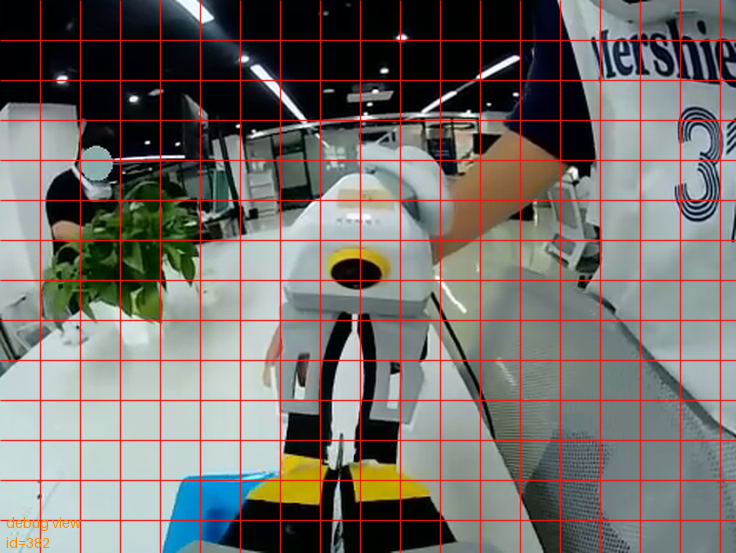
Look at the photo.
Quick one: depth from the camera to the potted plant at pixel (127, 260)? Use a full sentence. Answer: The distance from the camera to the potted plant at pixel (127, 260) is 47.4 centimetres.
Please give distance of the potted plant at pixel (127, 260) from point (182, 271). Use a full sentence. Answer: In the real scene, the potted plant at pixel (127, 260) and point (182, 271) are separated by 15.7 centimetres, point to point.
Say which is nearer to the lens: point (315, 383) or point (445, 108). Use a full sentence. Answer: Of point (445, 108) and point (315, 383), the one nearer the lens is point (315, 383).
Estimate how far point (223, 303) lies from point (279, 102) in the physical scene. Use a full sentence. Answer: The vector from point (279, 102) to point (223, 303) has a length of 517.3 centimetres.
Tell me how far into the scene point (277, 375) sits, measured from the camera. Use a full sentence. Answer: The depth of point (277, 375) is 16.5 centimetres.
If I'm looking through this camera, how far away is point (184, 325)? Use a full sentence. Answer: The camera is separated from point (184, 325) by 68.4 centimetres.
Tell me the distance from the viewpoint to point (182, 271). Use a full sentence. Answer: The image puts point (182, 271) at a depth of 62.7 centimetres.
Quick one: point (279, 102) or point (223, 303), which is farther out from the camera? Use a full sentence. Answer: Of point (223, 303) and point (279, 102), the one with the larger depth is point (279, 102).
